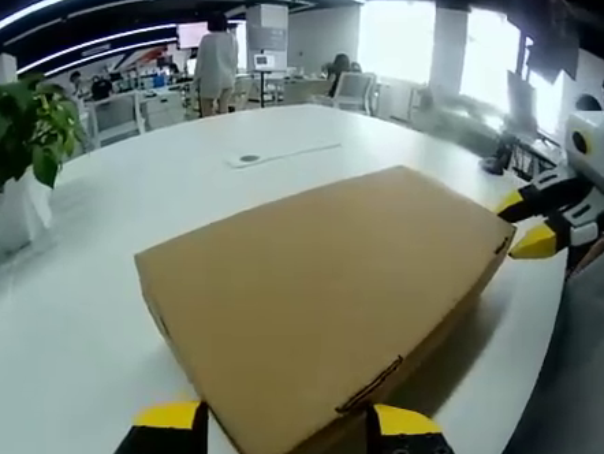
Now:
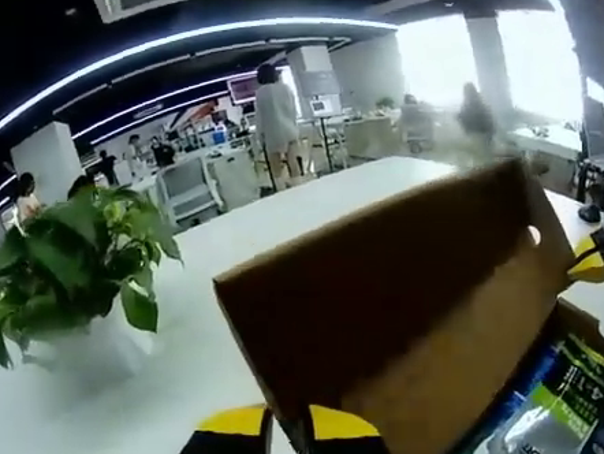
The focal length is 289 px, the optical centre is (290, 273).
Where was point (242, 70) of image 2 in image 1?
[198, 19]
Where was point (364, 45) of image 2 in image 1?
[326, 13]
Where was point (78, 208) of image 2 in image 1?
[19, 88]
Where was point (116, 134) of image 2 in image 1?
[61, 72]
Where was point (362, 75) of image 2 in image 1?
[317, 40]
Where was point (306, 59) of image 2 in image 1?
[264, 16]
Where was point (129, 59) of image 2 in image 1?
out of view
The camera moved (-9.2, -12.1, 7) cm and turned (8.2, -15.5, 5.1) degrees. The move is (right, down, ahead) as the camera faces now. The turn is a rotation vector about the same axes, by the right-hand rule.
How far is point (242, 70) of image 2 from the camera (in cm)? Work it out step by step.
Match in image 1: (198, 19)
Lens distortion: too large to triangulate
Depth by eye ≈ 506.8 cm
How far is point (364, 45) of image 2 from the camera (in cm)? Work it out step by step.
Match in image 1: (326, 13)
Lens distortion: too large to triangulate
Depth by eye ≈ 420.7 cm
